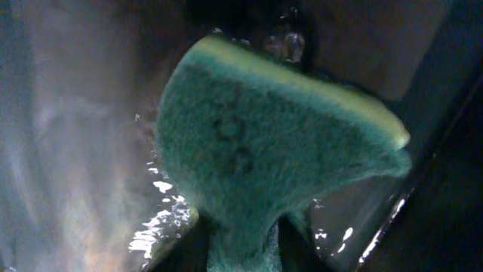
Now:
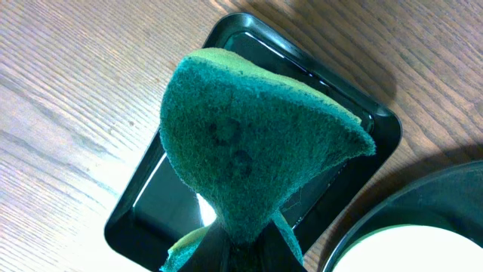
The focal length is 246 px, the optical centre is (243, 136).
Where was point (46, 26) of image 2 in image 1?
out of view
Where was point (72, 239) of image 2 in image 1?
out of view
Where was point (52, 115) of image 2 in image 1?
out of view
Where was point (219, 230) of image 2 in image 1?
on the gripper
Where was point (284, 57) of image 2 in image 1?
out of view
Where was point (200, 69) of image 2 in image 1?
moved
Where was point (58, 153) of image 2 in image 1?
out of view
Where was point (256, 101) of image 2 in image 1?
moved
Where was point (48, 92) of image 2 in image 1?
out of view
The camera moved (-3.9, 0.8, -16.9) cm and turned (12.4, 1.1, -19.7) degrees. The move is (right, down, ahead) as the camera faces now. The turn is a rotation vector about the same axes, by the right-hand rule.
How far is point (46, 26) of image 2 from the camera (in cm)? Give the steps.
In image 1: out of view, so can't triangulate
Depth by eye ≈ 24.9 cm
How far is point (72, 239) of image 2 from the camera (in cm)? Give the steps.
In image 1: out of view, so can't triangulate
Depth by eye ≈ 31.0 cm
